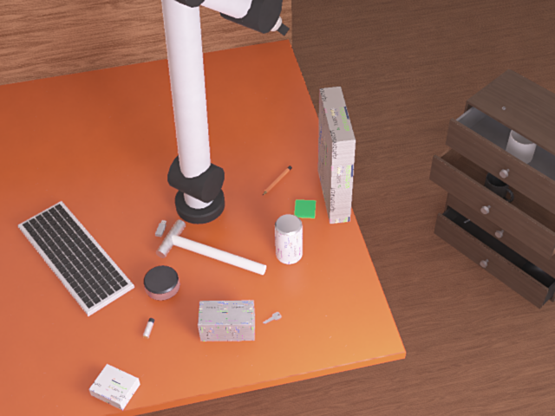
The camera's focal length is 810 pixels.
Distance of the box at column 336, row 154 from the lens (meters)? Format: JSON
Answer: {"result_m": 1.90}
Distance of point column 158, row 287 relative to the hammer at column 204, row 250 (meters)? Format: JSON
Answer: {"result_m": 0.16}
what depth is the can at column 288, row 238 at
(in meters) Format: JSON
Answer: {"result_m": 1.93}
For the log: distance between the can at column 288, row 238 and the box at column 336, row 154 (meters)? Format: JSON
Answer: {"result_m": 0.23}
